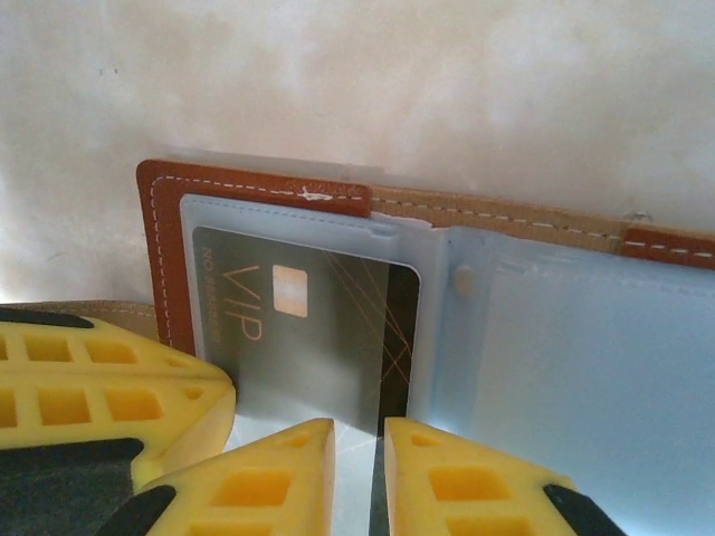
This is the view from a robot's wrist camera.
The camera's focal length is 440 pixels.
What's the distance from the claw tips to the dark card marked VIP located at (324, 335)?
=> ~0.9in
